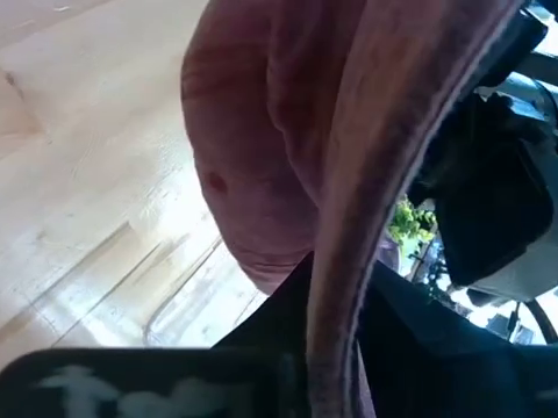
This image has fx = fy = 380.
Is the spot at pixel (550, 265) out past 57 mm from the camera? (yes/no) yes
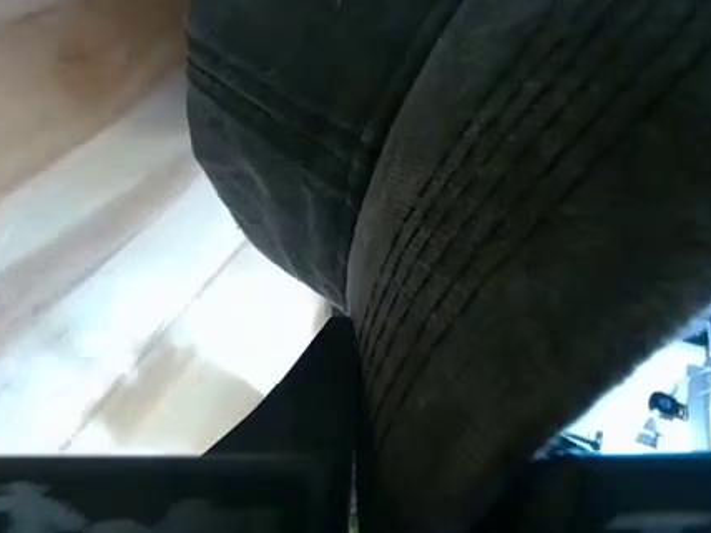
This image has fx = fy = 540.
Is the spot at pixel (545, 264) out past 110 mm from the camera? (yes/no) no
